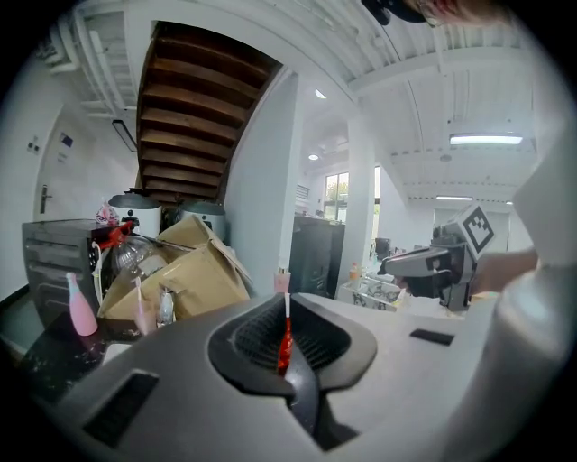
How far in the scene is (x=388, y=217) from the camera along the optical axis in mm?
5043

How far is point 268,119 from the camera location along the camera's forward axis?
124.3cm

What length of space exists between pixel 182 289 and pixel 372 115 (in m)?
2.759

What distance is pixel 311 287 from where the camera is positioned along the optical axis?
1180 mm

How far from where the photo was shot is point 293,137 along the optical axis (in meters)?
0.892

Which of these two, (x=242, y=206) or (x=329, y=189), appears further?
(x=329, y=189)

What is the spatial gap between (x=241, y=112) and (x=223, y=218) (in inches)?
50.71

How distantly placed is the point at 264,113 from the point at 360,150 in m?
1.229

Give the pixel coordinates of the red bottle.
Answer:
[285, 336]

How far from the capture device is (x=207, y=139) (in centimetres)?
144.1

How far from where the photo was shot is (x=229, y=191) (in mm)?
2201

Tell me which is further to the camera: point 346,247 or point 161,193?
point 161,193

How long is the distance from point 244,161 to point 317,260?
1.550 meters

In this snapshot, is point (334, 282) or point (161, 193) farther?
point (161, 193)

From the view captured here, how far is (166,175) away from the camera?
155.3 centimetres

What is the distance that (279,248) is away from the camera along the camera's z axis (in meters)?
0.912

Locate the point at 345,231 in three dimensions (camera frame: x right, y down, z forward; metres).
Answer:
(0.663, 0.035, 1.451)

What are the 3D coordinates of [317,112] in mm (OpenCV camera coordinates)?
(456, -1699, 1604)
